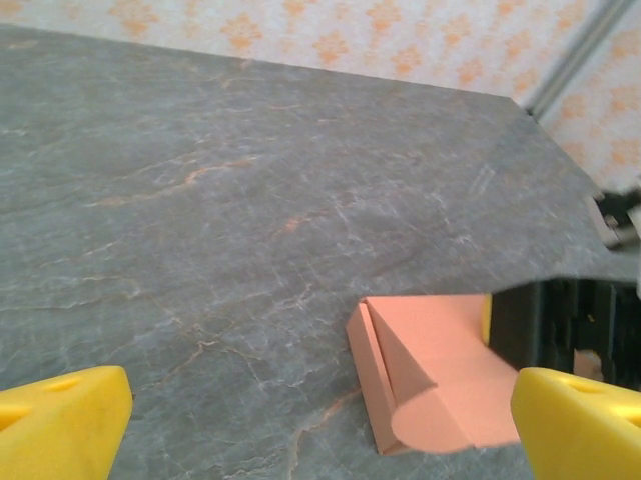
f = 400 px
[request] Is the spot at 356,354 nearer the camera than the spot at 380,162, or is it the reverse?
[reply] The spot at 356,354.
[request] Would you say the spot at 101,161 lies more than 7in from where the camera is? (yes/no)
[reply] Yes.
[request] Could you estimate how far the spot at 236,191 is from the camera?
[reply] 16.1in.
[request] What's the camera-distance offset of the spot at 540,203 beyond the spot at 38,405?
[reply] 19.3in.
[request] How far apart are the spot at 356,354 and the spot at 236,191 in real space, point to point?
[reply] 8.1in.
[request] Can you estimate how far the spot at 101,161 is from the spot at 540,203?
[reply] 22.1in.
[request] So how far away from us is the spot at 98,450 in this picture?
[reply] 3.3in.
